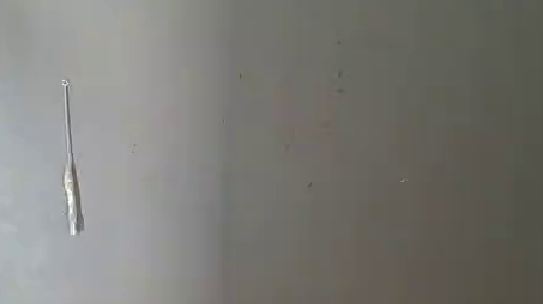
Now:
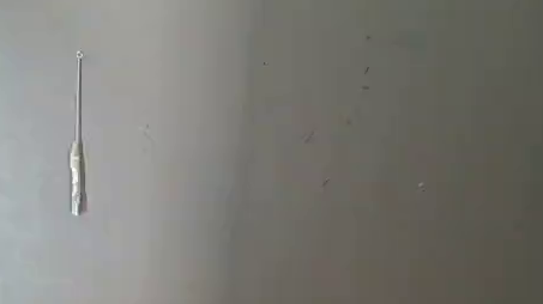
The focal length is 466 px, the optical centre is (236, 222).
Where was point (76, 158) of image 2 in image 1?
[69, 180]
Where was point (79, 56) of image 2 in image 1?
[65, 84]
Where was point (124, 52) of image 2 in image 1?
[106, 75]
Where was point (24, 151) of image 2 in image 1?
[21, 176]
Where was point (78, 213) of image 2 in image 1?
[75, 232]
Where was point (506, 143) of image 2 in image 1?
[484, 132]
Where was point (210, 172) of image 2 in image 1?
[197, 184]
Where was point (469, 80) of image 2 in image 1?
[441, 74]
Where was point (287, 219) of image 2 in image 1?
[274, 223]
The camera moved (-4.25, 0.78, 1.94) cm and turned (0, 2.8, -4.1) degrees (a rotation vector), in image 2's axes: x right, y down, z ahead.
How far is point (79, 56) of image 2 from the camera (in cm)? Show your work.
Same point in image 1: (65, 84)
Lens distortion: small
With the camera's turn undone = (65, 84) rotated by (0, -2.8, 4.1) degrees = (49, 68)
Shift in x = 49 - 79 = -30 px
Pixels from centre = 49 - 236 = -187 px
Depth = (focal length * move right - pixels from centre * move ahead) / shift = (466 * (-4.25) - (-187) * 1.94) / (-30) = (-1980.5 - (-362.78)) / (-30) = -1617.72 / (-30) = 53.9 cm
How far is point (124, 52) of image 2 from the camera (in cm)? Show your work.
Same point in image 1: (106, 75)
Lens distortion: small
With the camera's turn undone = (106, 75) rotated by (0, -2.8, 4.1) degrees = (92, 63)
Shift in x = 92 - 124 = -32 px
Pixels from centre = 92 - 236 = -144 px
Depth = (focal length * move right - pixels from centre * move ahead) / shift = (466 * (-4.25) - (-144) * 1.94) / (-32) = (-1980.5 - (-279.36)) / (-32) = -1701.14 / (-32) = 53.2 cm
